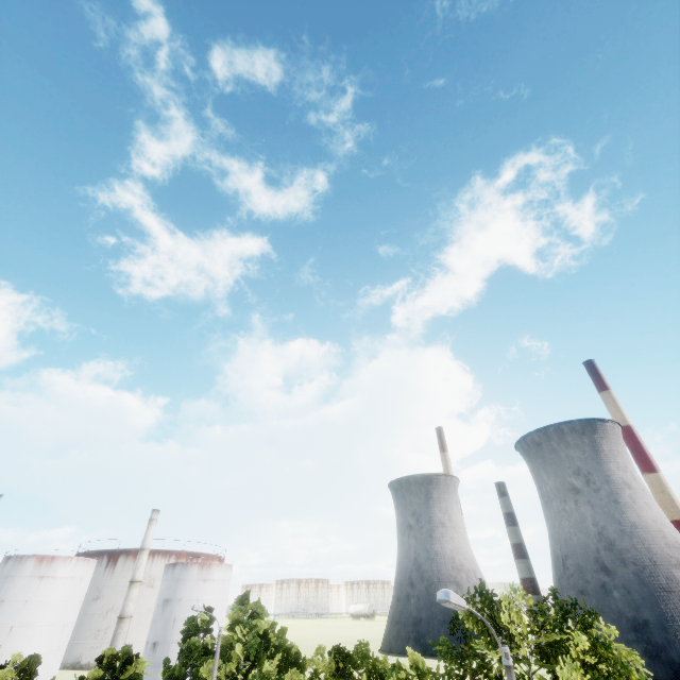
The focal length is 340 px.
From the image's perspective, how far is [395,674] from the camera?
1867cm

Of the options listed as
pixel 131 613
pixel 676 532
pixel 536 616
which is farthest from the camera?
pixel 676 532

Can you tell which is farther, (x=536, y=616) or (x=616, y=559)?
(x=616, y=559)

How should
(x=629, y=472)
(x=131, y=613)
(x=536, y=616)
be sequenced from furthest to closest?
(x=629, y=472) > (x=131, y=613) > (x=536, y=616)

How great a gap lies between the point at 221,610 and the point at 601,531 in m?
75.8

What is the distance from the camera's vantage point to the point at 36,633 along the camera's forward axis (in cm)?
4906

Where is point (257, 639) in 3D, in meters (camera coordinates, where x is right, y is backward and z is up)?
(-6.85, -28.27, -24.86)

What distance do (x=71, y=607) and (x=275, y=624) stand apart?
41.7m

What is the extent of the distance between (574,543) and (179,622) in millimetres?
77897

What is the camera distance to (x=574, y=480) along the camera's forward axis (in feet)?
249

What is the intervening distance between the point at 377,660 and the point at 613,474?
7596cm

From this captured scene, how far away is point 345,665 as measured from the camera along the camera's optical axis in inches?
892

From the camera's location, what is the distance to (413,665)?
18.8m

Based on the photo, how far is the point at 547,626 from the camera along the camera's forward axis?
14.2m

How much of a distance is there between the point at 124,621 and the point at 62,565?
1345 centimetres

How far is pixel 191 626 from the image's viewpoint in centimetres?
3634

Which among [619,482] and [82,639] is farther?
[82,639]

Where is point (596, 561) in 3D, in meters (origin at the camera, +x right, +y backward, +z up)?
(49.76, -65.94, -42.96)

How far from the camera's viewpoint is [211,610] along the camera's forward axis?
125ft

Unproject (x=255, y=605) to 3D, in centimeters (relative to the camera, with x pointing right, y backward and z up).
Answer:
(-747, -3006, -2344)

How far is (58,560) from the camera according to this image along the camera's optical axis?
177ft

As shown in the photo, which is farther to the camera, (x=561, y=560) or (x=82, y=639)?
(x=82, y=639)

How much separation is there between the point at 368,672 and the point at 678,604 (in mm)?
67624
